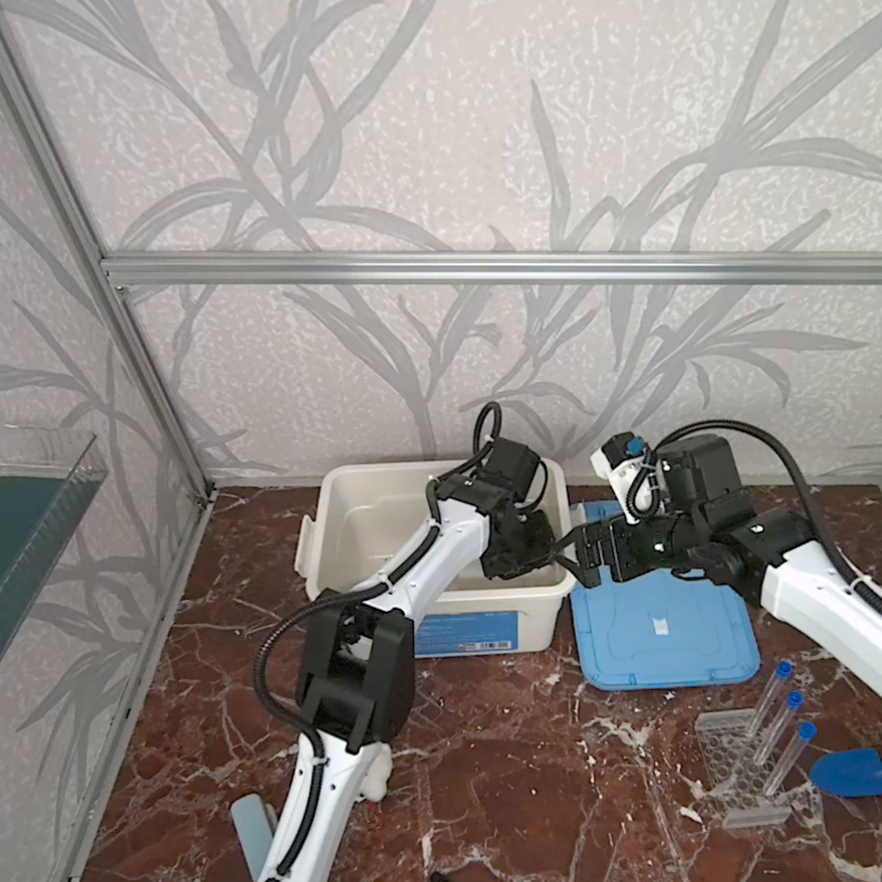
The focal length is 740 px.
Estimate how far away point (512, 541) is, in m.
0.909
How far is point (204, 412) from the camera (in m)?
1.162
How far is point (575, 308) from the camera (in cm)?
104.4
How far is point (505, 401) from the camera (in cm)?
116.5
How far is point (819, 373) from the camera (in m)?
1.131
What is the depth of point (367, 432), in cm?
120.7
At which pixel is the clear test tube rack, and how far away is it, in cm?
(732, 778), 91.5 cm
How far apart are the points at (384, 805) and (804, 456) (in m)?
0.872
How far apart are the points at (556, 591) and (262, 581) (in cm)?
49.0
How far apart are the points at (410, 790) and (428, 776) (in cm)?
2.7
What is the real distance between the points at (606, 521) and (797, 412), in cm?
59.8
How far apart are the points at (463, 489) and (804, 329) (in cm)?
59.9
